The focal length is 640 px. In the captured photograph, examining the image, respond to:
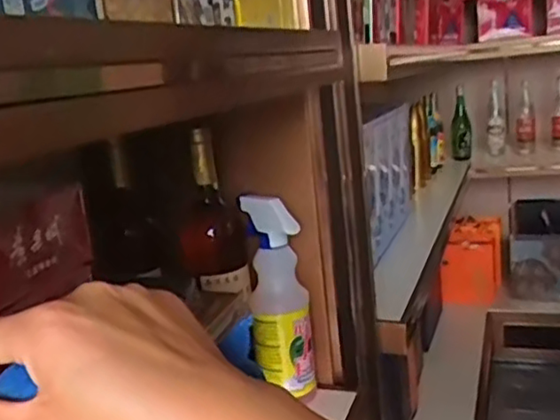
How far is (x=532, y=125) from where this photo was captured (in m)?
2.330

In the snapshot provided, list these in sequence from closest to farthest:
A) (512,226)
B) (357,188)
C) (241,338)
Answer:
(241,338) < (357,188) < (512,226)

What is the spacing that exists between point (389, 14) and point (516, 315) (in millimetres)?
1247

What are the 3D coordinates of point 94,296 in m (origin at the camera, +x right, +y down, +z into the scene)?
(-0.075, 0.035, 0.262)

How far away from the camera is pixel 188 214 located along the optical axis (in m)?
0.727

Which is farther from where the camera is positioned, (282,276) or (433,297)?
(433,297)

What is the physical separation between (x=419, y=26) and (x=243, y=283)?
137.4 centimetres

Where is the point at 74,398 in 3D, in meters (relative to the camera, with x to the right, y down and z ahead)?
(-0.075, 0.069, 0.237)

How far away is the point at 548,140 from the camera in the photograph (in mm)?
2404

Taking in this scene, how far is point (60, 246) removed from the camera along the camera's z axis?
0.358m

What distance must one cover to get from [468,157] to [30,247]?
7.241 ft

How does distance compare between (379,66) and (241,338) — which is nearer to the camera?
(241,338)

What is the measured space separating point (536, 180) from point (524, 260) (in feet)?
1.004

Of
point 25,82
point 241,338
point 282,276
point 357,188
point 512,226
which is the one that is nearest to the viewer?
point 25,82

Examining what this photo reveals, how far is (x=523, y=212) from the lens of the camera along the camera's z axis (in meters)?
2.580

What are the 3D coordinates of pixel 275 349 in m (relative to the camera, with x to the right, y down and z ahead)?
(-0.005, 0.155, 0.711)

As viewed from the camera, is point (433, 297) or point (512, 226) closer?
point (433, 297)

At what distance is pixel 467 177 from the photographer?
2318mm

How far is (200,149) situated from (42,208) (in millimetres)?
364

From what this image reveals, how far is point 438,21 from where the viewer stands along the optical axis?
206.9 centimetres

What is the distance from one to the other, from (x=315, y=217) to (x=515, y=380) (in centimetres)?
189.2

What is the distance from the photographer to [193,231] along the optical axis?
0.727 meters

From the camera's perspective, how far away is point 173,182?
72.8 centimetres
